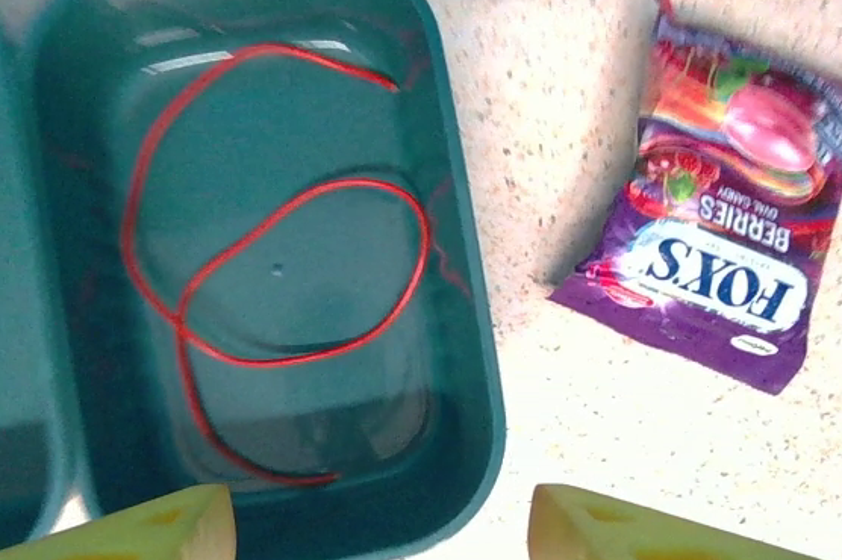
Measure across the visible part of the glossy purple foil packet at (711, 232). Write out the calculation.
Physical size ~ 15.0 cm
Edges: (670, 349), (774, 54)
Apparent size = sqrt((774 - 670)**2 + (349 - 54)**2) = 313 px
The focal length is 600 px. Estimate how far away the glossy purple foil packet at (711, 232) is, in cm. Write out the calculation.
Depth = focal length * physical size / apparent size = 600 * 15.0 / 313 = 28.8 cm
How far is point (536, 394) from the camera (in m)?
0.30
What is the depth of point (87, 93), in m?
0.26
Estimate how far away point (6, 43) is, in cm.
21.7
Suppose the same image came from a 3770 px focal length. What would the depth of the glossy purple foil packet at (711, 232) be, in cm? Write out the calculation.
Depth = focal length * physical size / apparent size = 3770 * 15.0 / 313 = 180.7 cm
